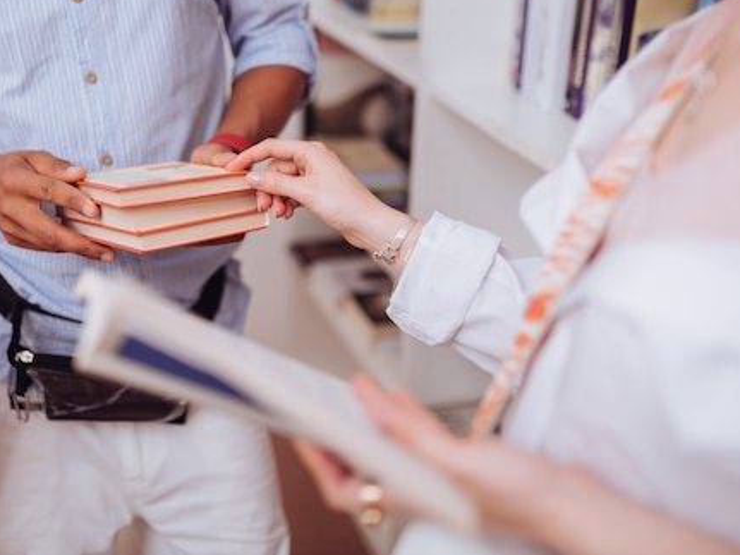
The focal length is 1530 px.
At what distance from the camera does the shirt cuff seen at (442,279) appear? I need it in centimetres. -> 134.5 cm
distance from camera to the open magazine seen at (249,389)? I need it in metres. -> 1.011 m
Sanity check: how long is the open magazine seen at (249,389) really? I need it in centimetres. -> 30.2 cm
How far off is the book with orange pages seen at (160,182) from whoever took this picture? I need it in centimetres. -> 139.9 cm
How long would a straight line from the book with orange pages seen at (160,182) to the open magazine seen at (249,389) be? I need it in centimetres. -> 42.0 cm
